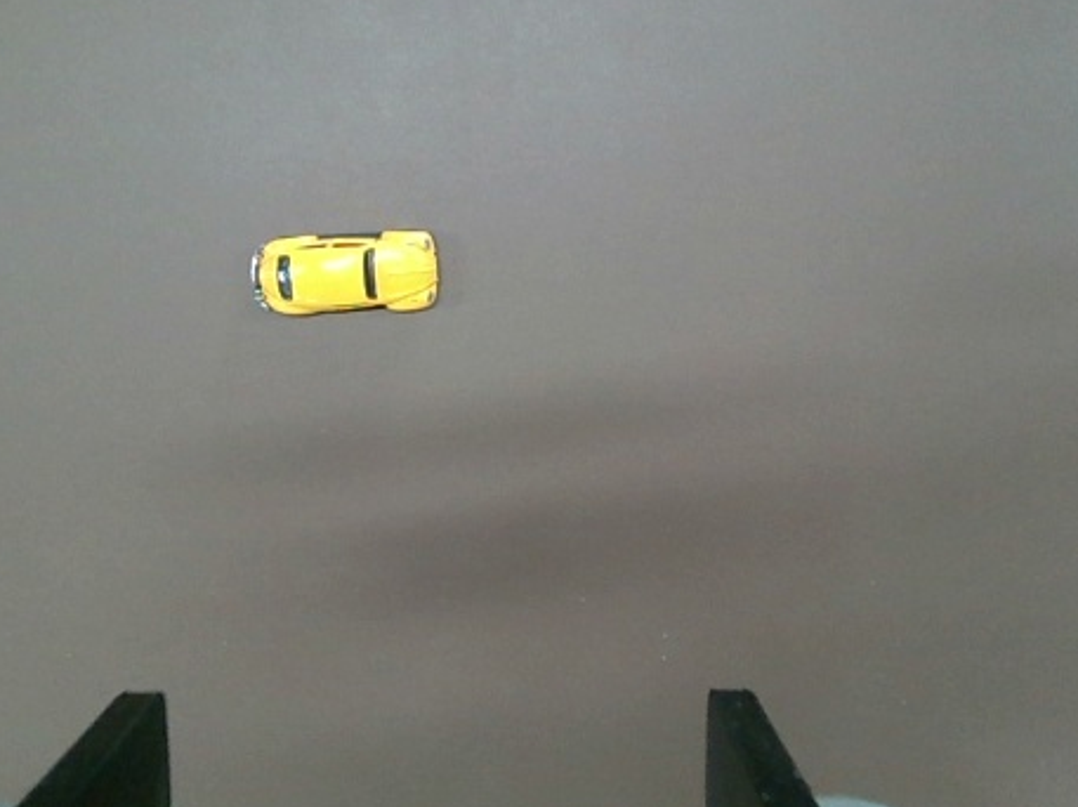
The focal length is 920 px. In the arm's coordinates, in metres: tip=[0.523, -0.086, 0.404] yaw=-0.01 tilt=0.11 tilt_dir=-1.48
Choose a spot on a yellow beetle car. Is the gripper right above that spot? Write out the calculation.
Yellow beetle car: pixel (373, 267)
Where the gripper would land: (473, 328)
Gap right in the image ~ -0.056 m
Gap up in the image ~ 0.041 m
Image right, in the arm's axes = (cos(yaw), sin(yaw)) = (cos(-0.01), sin(-0.01)) = (1.000, -0.010)
Image up, in the arm's axes = (-sin(yaw), cos(yaw)) = (0.010, 1.000)
Move = gap right * image right + gap up * image up = -0.056 * (1.000, -0.010) + 0.041 * (0.010, 1.000) = (-0.056, 0.042) m
Goal = tip + move = (0.523, -0.086) + (-0.056, 0.042) = (0.467, -0.044) m
Length of the move = sqrt((-0.056)**2 + 0.042**2) = 0.070 m
Lined up (within 0.02 m)? 0.070 >= 0.02, so no
